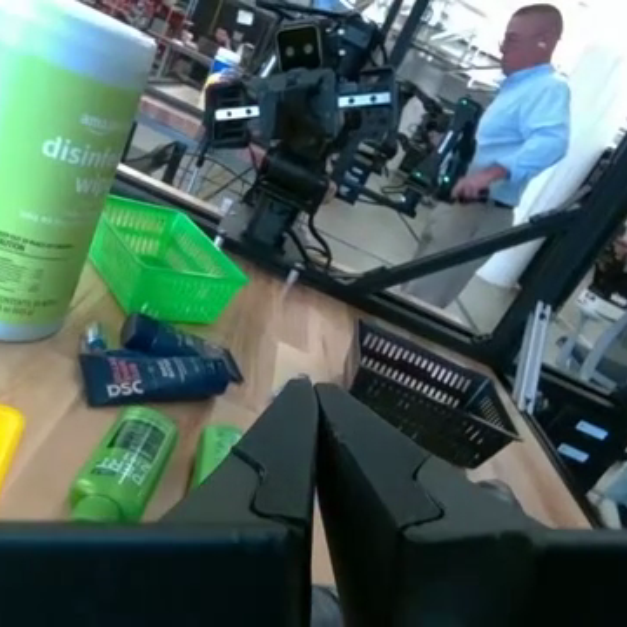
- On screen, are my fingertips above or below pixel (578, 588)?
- The fingertips appear above pixel (578, 588) in the picture.
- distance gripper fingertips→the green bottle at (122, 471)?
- The green bottle at (122, 471) is 21.2 centimetres away.
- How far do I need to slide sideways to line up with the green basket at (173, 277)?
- Estimate: 8.5 centimetres left.
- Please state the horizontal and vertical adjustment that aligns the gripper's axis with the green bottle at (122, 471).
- It's 8.2 centimetres left and 12.1 centimetres down.
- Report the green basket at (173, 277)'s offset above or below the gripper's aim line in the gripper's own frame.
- Move 7.7 centimetres down.
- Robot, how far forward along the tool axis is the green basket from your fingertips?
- 37.1 centimetres or so.
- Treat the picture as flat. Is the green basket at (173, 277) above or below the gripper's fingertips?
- The green basket at (173, 277) appears above the gripper's fingertips in the picture.
